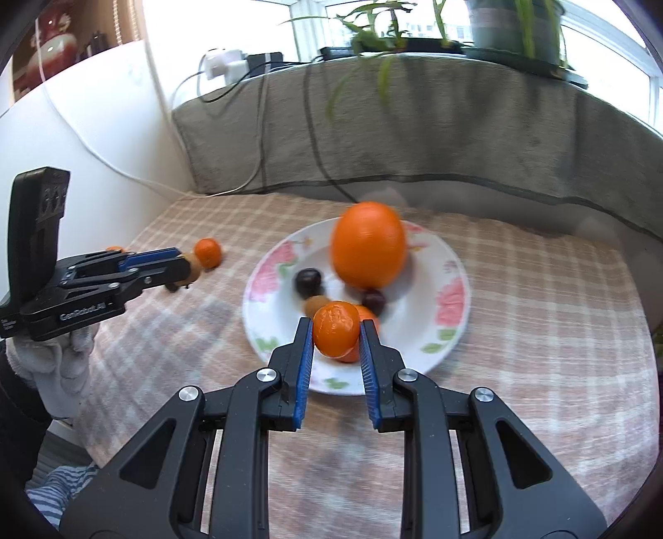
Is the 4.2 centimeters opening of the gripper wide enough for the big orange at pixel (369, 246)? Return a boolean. False
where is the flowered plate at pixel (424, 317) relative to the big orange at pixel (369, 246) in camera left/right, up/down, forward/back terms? 4.3 centimeters to the right / 5.4 centimeters down / 0.6 centimeters back.
